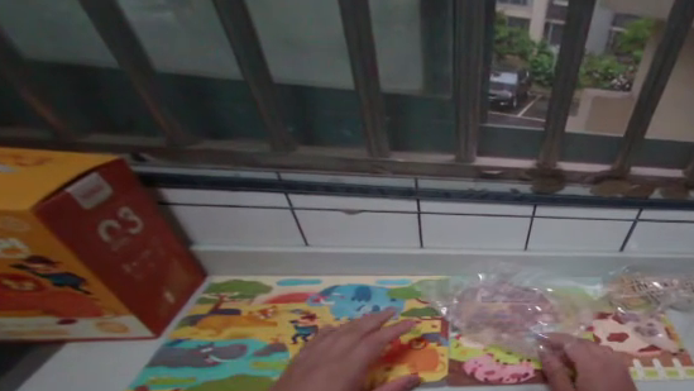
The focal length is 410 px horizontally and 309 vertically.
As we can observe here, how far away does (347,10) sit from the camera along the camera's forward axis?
446mm

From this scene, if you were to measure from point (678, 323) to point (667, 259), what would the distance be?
0.137 m

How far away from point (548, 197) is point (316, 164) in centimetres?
27.3

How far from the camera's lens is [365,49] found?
461 millimetres

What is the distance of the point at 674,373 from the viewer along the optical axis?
334 mm

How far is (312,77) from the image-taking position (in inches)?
23.65

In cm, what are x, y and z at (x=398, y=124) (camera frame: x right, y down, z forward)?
(7.3, -12.8, 62.4)

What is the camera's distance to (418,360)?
44.0 centimetres

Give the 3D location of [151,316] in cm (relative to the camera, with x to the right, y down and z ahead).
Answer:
(-19.9, 18.1, 54.4)

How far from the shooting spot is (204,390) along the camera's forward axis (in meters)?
0.458

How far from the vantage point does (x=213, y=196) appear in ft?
1.896

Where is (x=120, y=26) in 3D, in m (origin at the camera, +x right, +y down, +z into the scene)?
(-0.165, -0.177, 0.513)

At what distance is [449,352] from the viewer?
44.1 cm

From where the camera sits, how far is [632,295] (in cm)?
44.9

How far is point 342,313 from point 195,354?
15.2 centimetres
